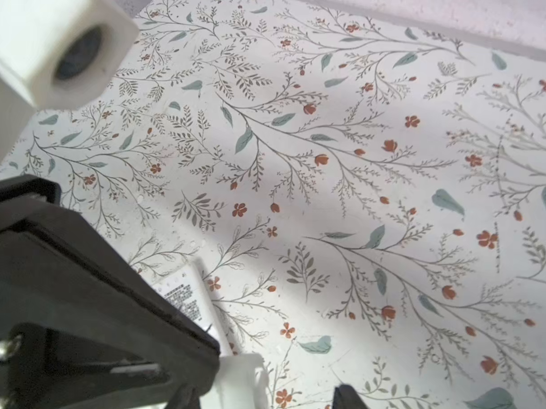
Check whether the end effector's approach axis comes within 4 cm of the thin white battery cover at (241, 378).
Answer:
yes
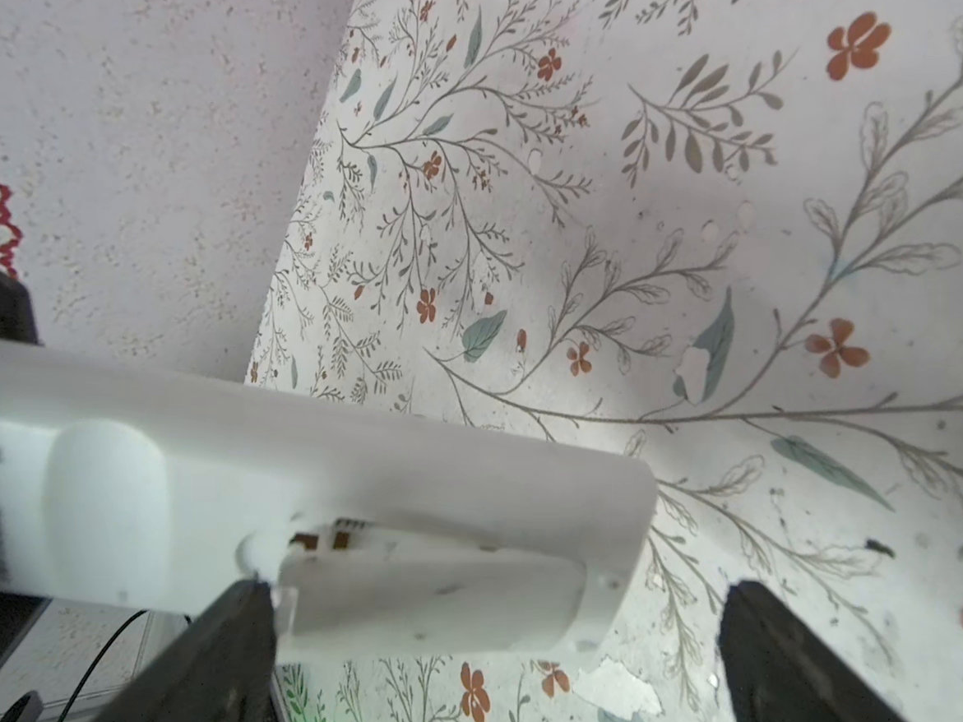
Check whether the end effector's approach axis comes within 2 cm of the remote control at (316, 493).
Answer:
no
